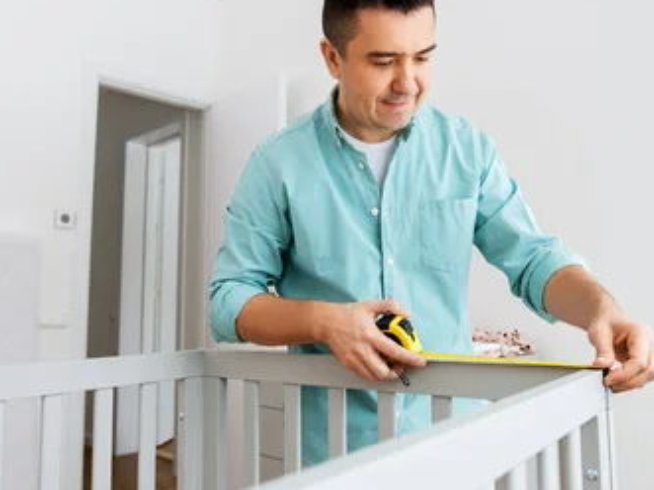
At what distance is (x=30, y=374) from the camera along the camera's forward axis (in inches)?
35.3

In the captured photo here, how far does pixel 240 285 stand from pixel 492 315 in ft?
4.71

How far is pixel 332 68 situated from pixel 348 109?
0.07m

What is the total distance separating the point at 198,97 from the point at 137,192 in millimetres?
998

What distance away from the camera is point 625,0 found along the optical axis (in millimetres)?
1936

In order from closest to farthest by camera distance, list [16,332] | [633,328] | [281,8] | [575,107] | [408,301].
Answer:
[633,328]
[408,301]
[575,107]
[16,332]
[281,8]

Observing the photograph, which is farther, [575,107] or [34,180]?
[34,180]

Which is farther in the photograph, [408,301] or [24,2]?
[24,2]

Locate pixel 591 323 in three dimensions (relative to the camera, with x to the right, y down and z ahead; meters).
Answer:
(0.33, 0.10, 0.81)

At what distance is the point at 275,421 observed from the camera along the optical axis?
7.87ft

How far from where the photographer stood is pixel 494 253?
1.06 meters

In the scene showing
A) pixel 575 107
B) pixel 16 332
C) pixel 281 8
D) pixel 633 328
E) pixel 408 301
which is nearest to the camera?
pixel 633 328

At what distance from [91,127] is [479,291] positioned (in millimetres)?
1777

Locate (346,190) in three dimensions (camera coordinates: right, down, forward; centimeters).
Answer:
(3, -8, 101)

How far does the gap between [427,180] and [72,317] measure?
2115 mm

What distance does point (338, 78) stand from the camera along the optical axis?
0.99 meters

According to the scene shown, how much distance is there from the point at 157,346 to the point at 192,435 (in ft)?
9.22

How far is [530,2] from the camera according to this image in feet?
7.11

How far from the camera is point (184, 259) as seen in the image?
3.40 m

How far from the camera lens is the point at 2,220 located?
256 centimetres

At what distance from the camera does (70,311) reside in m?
2.71

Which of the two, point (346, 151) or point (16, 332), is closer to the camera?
point (346, 151)

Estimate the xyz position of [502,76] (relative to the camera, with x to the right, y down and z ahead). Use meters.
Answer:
(0.60, -0.58, 2.22)
